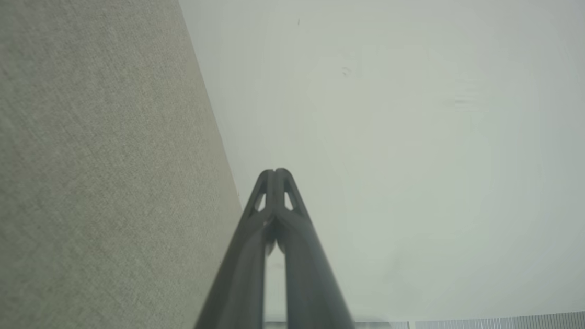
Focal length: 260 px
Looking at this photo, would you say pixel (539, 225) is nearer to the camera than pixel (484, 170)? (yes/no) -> no
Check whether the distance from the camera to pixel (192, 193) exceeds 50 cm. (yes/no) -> no
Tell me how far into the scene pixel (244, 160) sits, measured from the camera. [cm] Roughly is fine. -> ~70 cm
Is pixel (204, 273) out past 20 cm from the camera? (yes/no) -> yes
